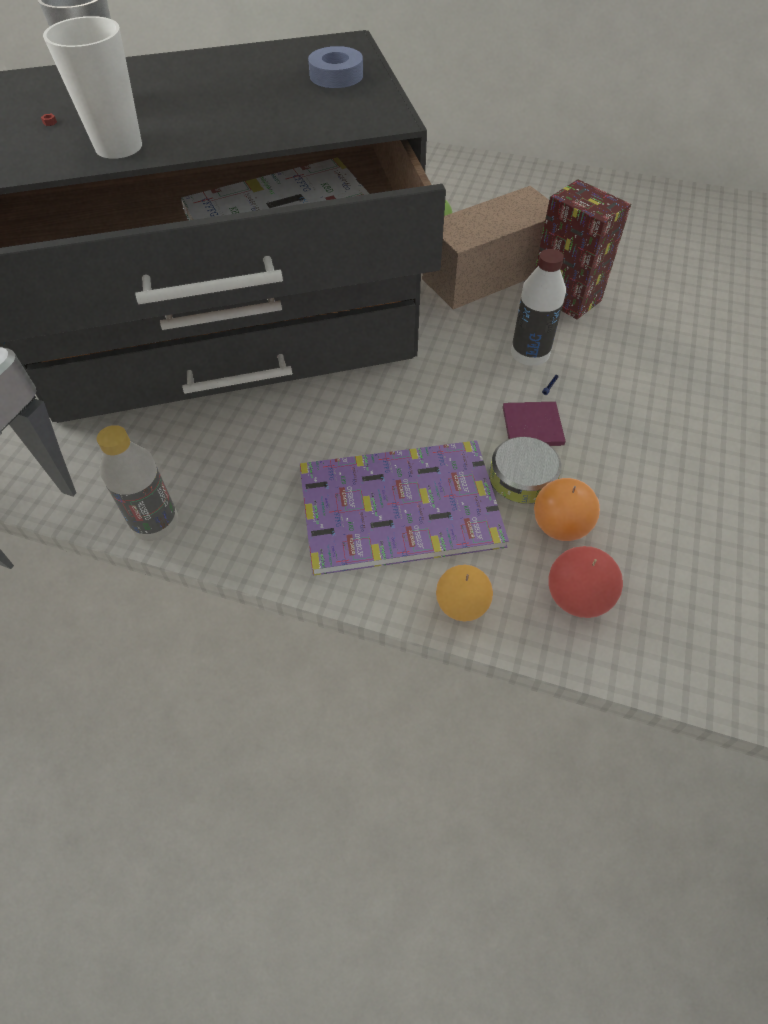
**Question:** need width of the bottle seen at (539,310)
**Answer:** The physical width of the bottle seen at (539,310) comes out to 54 mm.

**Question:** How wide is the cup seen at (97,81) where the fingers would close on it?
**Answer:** In reality, the cup seen at (97,81) is 58 mm wide.

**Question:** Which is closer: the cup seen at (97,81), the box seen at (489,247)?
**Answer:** Out of the cup seen at (97,81) and the box seen at (489,247), closest to the camera is the cup.

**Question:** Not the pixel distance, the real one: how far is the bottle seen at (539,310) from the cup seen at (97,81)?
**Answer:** The bottle seen at (539,310) and the cup seen at (97,81) sit about 559 mm from each other.

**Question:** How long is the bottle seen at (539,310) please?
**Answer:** The longest measurement of the bottle seen at (539,310) is around 161 mm.

